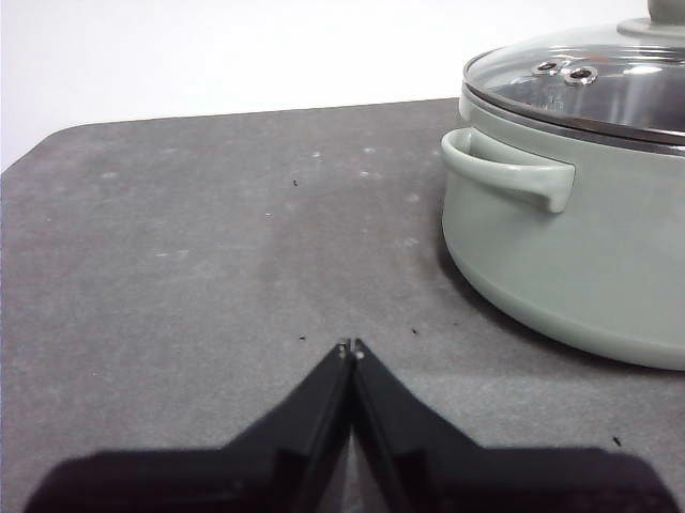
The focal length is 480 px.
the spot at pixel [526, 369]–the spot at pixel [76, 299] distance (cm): 30.6
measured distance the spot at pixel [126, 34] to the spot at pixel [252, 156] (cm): 26.0
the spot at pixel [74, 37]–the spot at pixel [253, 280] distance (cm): 49.8
